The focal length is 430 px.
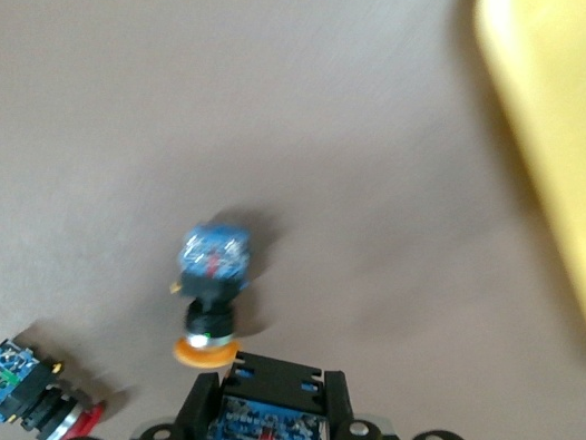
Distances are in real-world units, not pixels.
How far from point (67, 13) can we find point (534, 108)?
245 mm

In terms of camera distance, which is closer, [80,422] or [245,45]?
[245,45]

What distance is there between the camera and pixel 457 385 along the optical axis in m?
0.276

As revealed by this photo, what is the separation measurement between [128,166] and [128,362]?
0.427 feet

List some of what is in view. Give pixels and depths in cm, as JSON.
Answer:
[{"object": "dark blue-bodied button", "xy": [263, 430], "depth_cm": 13.2}]

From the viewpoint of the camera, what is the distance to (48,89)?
0.244 metres

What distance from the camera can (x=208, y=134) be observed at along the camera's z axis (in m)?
0.245

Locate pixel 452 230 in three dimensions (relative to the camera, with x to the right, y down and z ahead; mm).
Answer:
(94, 6, 251)

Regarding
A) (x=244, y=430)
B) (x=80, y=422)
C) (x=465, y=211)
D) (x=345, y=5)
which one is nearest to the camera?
(x=244, y=430)

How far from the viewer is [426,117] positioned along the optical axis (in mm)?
237

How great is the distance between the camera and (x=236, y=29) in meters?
0.232

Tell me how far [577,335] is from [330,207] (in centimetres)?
17.6

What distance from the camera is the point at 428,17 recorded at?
0.737 feet

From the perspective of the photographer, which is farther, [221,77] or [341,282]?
[341,282]

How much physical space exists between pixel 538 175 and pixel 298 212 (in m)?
0.129

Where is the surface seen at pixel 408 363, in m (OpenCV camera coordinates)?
(0.075, 0.093, 0.274)

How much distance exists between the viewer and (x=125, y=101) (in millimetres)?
244

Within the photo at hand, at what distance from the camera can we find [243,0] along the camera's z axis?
8.99 inches
